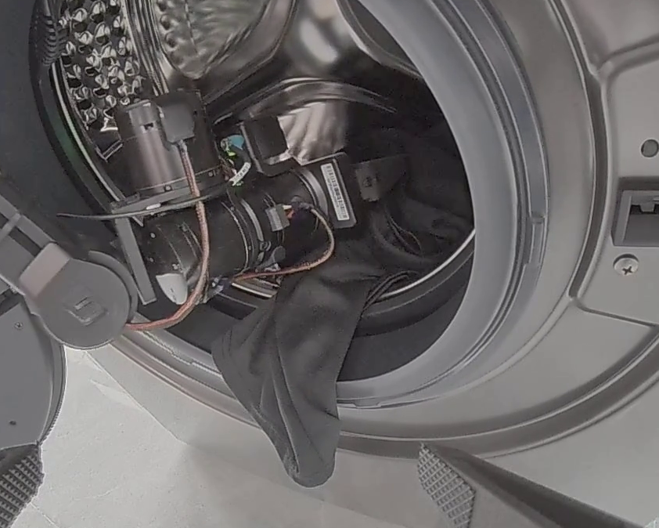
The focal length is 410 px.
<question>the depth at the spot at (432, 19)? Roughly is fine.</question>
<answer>4 inches</answer>
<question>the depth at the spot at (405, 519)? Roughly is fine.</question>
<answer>17 inches</answer>
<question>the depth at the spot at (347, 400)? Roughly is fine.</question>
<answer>10 inches</answer>
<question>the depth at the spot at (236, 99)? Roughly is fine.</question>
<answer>18 inches</answer>
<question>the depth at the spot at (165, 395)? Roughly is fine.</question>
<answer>16 inches</answer>
